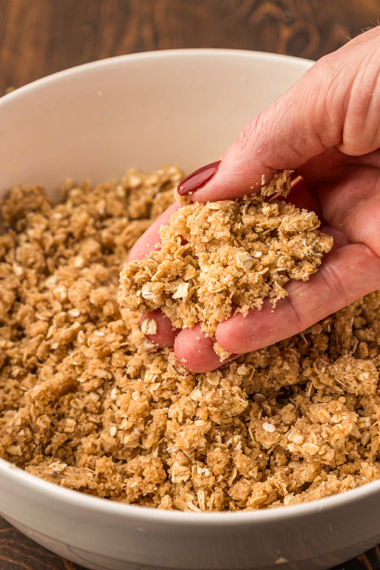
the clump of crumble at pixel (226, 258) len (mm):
80
